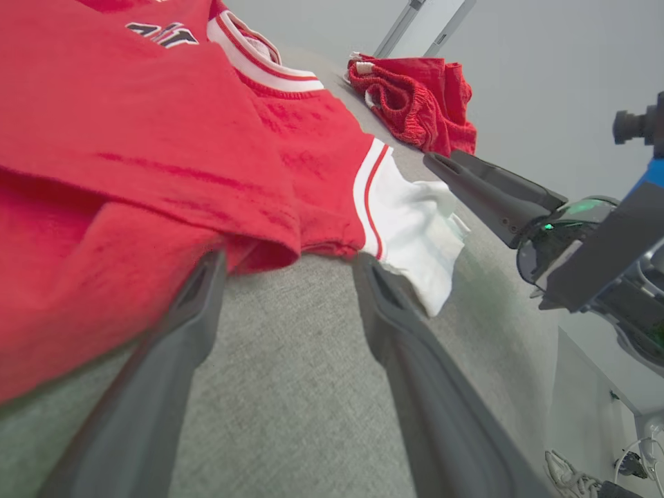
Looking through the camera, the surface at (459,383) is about 7cm away.
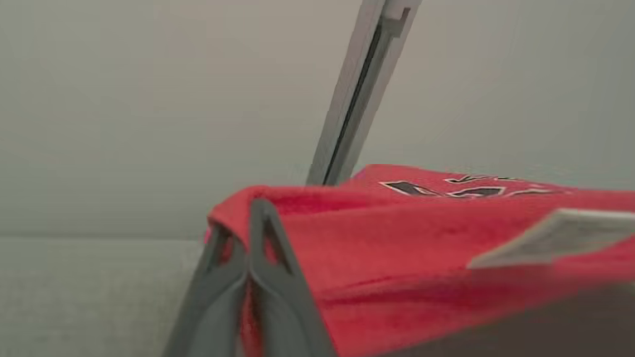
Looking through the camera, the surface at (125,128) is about 44cm away.
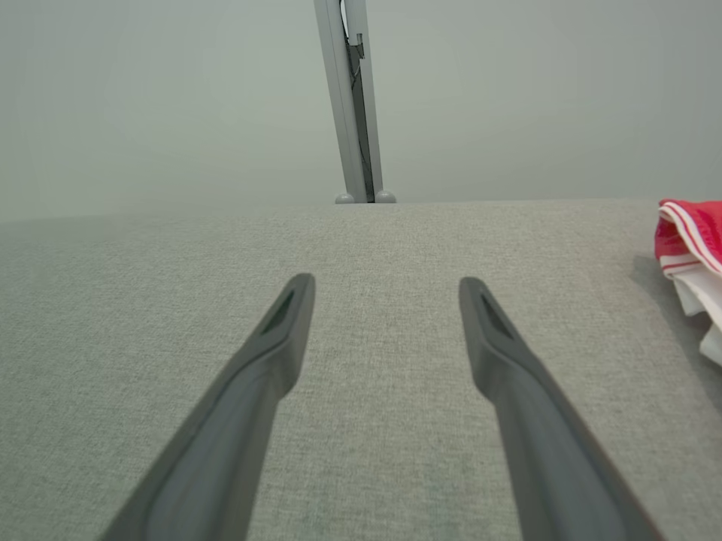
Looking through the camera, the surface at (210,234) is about 37cm away.
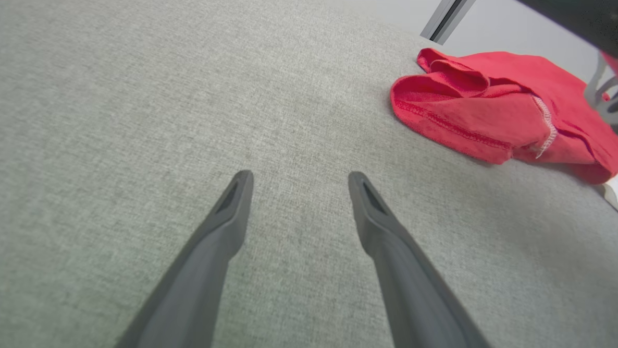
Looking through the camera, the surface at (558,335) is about 13cm away.
